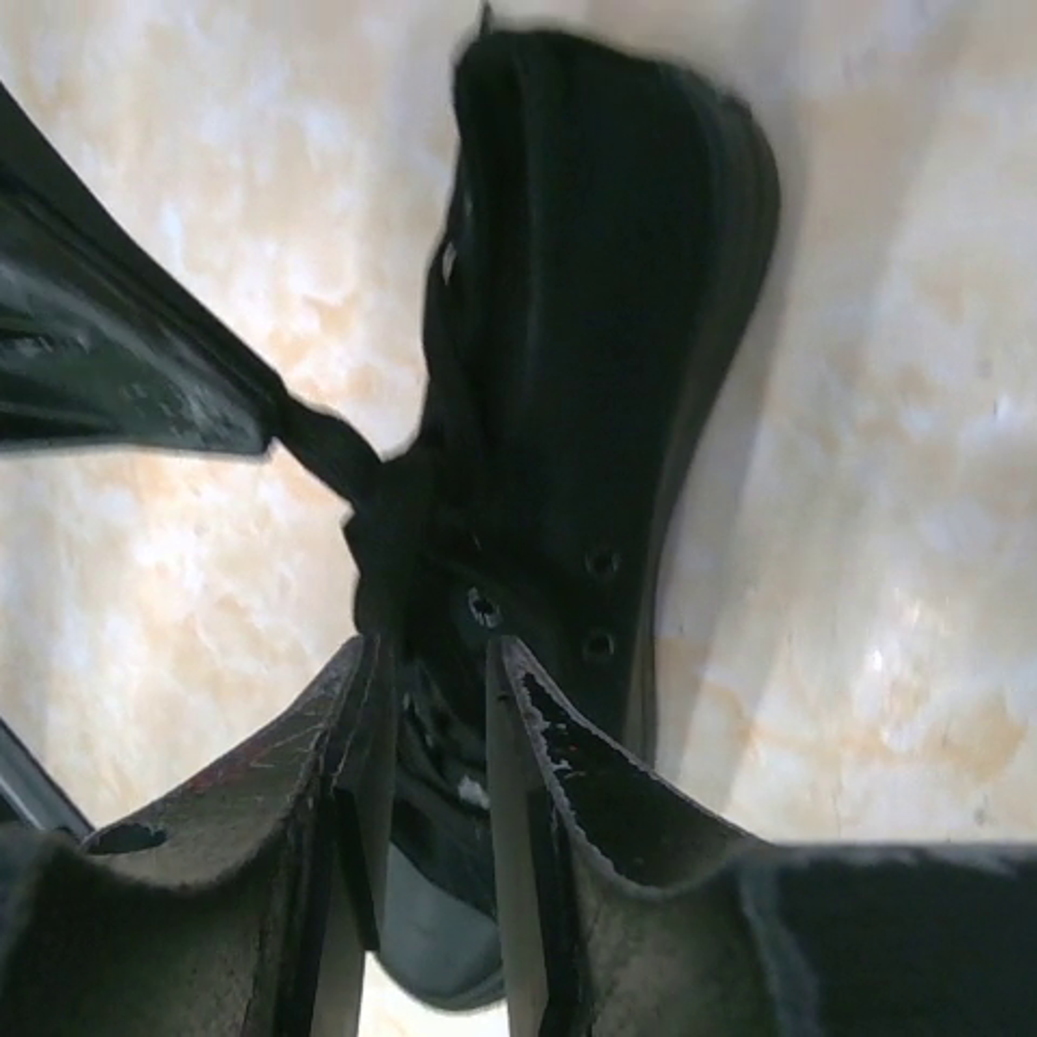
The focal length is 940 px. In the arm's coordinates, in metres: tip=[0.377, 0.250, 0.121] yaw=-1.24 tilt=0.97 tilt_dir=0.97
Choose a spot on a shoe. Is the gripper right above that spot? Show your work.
Shoe: at (595, 279)
Going straight down, the gripper lands at: (719, 563)
Offset right in the picture ≈ -0.001 m
Offset up in the picture ≈ 0.062 m
Picture right, in the arm's axes = (cos(yaw), sin(yaw)) = (cos(-1.24), sin(-1.24)) = (0.325, -0.946)
Picture up, in the arm's axes = (-sin(yaw), cos(yaw)) = (0.946, 0.325)
Move = offset right × picture right + offset up × picture up = -0.001 × (0.325, -0.946) + 0.062 × (0.946, 0.325) = (0.058, 0.021) m
New position = tip + move = (0.377, 0.250) + (0.058, 0.021) = (0.435, 0.271) m
Distance to move = √(0.058² + 0.021²) = 0.062 m
Lined up (within 0.02 m)? 0.062 ≥ 0.02, so no
